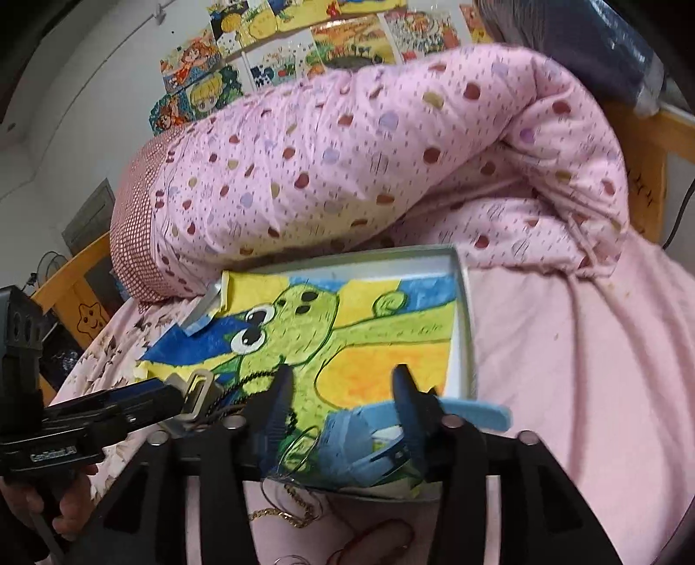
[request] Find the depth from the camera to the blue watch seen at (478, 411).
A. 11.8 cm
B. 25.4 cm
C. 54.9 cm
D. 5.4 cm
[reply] A.
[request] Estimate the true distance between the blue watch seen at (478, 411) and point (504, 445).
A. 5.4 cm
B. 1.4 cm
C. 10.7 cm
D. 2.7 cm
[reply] A.
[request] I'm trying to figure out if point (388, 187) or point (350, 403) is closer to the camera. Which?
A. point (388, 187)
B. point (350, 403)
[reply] B.
